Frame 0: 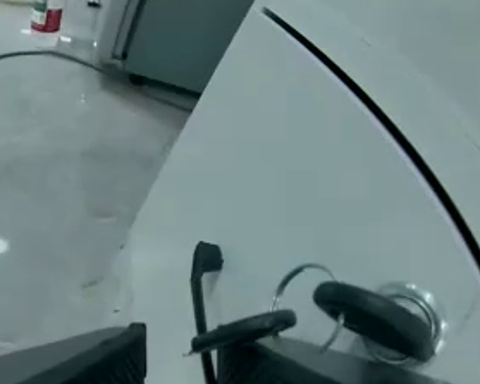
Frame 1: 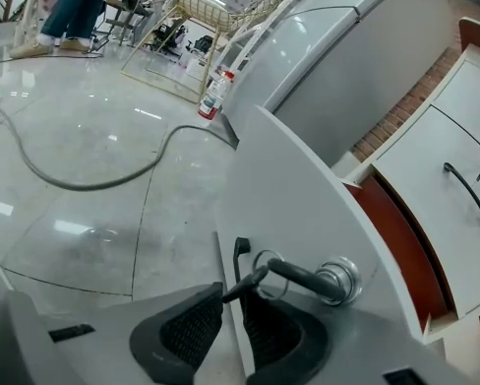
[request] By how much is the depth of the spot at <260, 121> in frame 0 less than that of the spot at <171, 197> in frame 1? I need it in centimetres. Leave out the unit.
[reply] 11.8
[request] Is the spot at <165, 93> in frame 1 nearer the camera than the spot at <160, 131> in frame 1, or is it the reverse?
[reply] spot at <160, 131> in frame 1
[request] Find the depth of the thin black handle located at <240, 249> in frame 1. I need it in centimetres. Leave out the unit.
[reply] 13.4
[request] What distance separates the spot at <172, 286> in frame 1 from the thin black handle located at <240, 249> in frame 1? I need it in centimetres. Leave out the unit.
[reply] 10.6
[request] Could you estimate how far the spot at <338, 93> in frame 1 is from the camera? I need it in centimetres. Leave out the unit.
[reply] 45.6
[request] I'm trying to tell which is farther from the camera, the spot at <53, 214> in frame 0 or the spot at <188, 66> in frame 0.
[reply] spot at <188, 66> in frame 0
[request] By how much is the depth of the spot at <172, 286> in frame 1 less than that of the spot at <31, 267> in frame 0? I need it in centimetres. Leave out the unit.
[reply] 4.6
